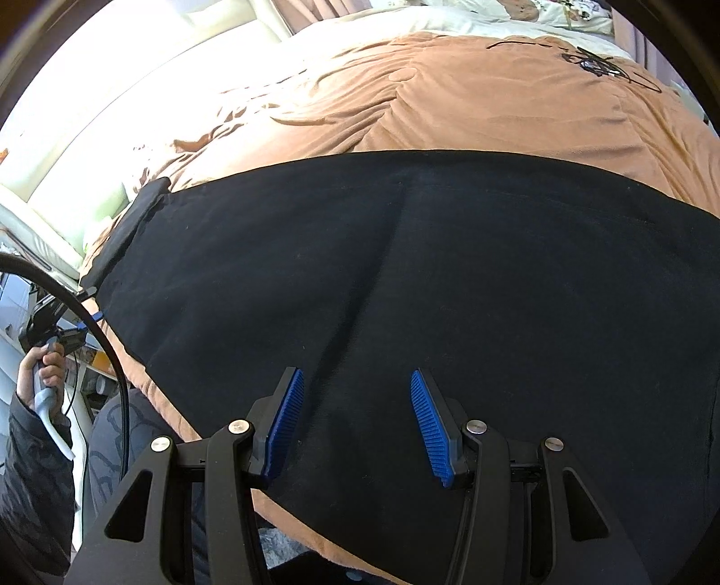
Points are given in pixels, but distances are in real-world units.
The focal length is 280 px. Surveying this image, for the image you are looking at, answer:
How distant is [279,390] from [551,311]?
137 mm

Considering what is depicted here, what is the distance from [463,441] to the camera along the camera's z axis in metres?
0.076

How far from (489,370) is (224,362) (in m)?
0.164

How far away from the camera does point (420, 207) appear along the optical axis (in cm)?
18.7

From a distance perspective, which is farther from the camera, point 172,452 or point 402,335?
point 402,335

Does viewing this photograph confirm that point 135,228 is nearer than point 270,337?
No

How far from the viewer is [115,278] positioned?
32.6cm

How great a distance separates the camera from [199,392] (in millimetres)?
172

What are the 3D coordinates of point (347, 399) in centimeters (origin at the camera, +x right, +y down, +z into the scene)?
(-0.3, 5.0, 14.2)

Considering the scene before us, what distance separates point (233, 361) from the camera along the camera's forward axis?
0.177 meters

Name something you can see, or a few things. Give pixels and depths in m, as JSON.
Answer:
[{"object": "tan blanket", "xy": [450, 98], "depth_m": 0.290}]

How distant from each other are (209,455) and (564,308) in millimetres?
168

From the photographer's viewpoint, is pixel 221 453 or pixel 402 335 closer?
pixel 221 453

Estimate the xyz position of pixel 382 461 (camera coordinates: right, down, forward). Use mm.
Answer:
(14, 76, 121)

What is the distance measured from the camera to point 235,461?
6.5 cm

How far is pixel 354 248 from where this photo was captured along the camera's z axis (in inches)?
7.48

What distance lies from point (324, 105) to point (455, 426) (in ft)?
1.689

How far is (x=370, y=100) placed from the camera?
36.0 cm
